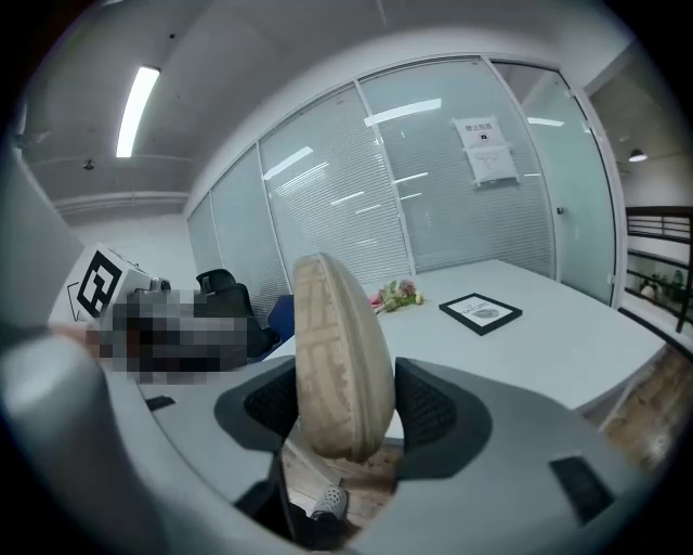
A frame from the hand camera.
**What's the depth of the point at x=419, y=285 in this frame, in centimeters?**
80.1

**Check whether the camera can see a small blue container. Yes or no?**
No.

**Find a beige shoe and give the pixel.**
x=339, y=352

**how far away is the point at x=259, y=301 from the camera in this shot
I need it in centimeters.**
172.2

